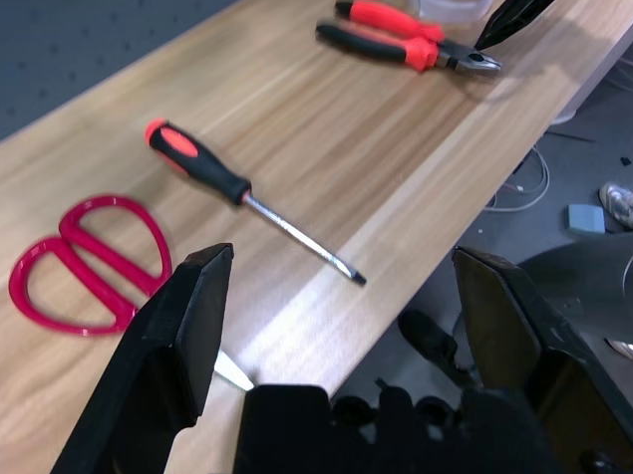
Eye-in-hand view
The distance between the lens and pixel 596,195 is 977 mm.
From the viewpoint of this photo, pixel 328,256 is 247 mm away.
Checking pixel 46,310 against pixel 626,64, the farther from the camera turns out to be pixel 626,64.
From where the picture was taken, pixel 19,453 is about 190 mm away.
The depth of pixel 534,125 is 309 mm.
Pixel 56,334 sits 219 mm from the camera.
